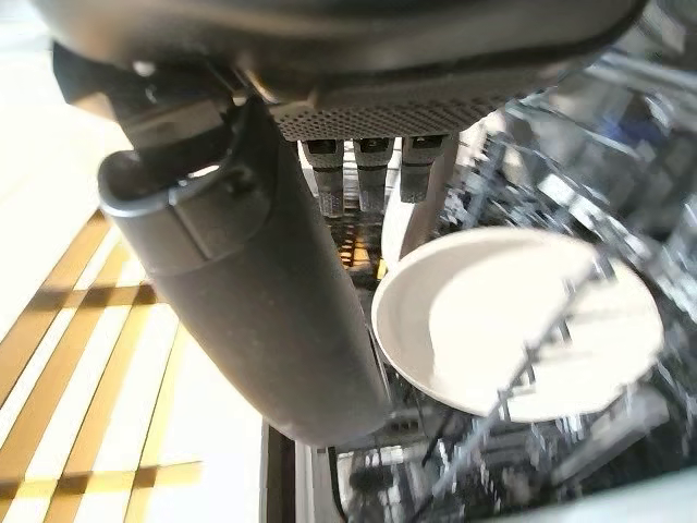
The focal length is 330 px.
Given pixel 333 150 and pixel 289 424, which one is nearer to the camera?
pixel 289 424

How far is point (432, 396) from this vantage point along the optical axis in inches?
12.14

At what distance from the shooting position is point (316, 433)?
0.091 metres

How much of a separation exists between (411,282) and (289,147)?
22.9cm

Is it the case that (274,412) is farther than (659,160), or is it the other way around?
(659,160)

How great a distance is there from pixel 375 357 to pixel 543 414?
27.4cm

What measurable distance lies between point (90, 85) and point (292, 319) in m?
0.046

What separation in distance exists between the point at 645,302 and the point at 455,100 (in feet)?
0.829

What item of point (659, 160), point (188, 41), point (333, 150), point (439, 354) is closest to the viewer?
point (188, 41)

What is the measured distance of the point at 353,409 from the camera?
8.9 cm

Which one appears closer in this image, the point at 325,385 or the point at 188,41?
the point at 188,41

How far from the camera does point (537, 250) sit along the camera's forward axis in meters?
0.235

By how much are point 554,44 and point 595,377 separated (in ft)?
1.016

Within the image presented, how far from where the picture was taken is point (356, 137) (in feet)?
0.284

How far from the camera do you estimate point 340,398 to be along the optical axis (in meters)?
0.083

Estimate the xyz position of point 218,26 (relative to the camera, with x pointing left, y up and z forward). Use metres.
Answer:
(0.015, 0.029, 0.039)

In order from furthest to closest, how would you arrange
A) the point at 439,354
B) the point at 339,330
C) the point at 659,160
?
the point at 439,354
the point at 659,160
the point at 339,330

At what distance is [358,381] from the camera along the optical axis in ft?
0.278

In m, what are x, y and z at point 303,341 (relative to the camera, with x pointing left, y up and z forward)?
(0.009, -0.014, 0.067)

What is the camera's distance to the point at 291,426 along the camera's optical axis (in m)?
0.086

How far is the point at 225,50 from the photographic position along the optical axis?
1.67 inches

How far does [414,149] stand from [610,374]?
0.262 metres

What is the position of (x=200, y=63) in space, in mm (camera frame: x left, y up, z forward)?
(20, 28, 44)
